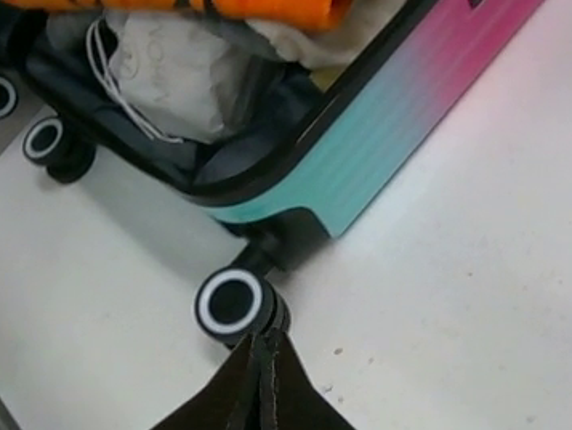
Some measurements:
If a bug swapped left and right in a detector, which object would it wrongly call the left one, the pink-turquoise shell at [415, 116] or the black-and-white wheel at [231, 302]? the pink-turquoise shell
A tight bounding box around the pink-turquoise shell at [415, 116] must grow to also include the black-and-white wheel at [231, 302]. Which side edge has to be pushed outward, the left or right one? left
